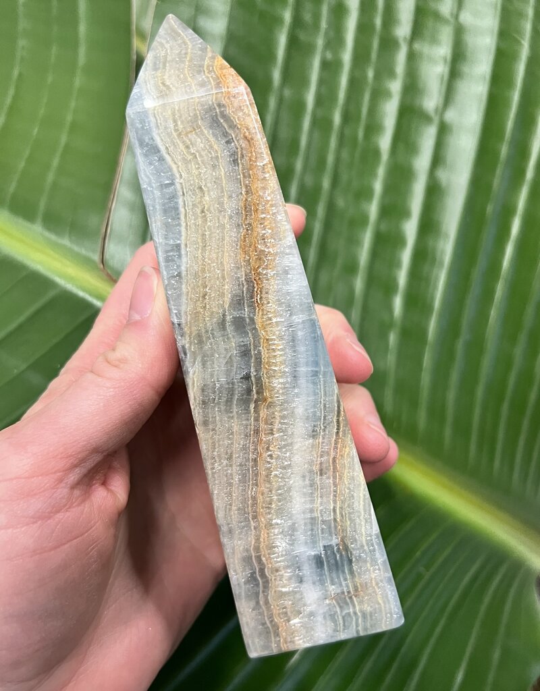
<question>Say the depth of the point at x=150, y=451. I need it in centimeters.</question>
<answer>Roughly 26.4 centimeters.</answer>
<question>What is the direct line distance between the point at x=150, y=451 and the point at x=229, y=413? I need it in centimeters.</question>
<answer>Around 8.5 centimeters, point to point.</answer>
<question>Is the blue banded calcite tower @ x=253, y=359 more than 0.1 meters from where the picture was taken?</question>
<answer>Yes.</answer>
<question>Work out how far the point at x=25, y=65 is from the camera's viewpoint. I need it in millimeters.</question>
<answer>It's about 258 millimeters away.</answer>
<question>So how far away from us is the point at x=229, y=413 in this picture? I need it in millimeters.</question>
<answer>About 187 millimeters.</answer>
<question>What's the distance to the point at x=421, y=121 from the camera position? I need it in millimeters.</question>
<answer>About 250 millimeters.</answer>
